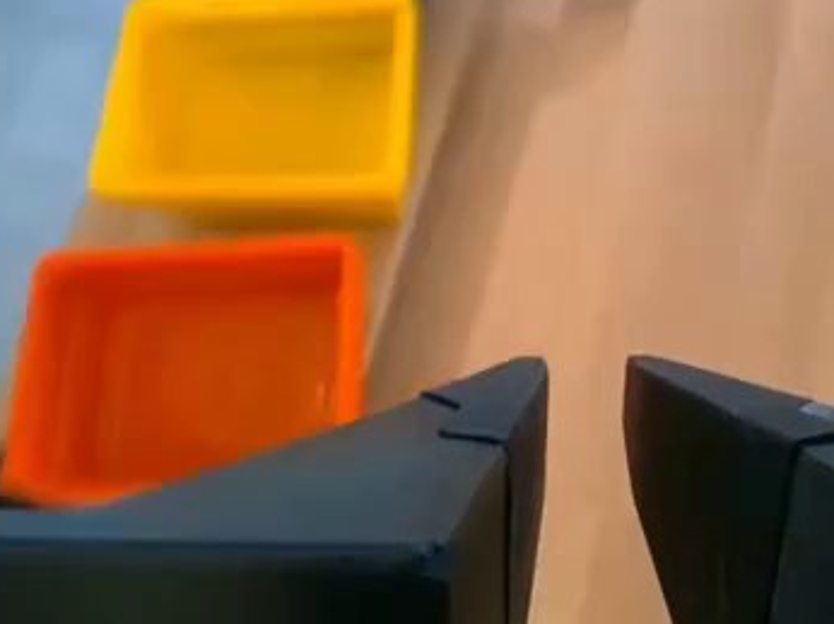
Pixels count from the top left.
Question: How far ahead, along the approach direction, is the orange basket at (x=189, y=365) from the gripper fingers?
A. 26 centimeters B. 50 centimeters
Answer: A. 26 centimeters

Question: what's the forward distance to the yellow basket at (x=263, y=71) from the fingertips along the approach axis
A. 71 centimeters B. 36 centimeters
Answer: B. 36 centimeters

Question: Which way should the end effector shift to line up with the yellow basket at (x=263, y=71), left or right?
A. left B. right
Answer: A. left

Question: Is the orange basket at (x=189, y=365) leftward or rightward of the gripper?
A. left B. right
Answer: A. left

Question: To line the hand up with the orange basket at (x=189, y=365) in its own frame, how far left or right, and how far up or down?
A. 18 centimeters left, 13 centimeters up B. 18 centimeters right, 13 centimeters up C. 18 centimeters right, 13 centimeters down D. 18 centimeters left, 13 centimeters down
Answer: D. 18 centimeters left, 13 centimeters down

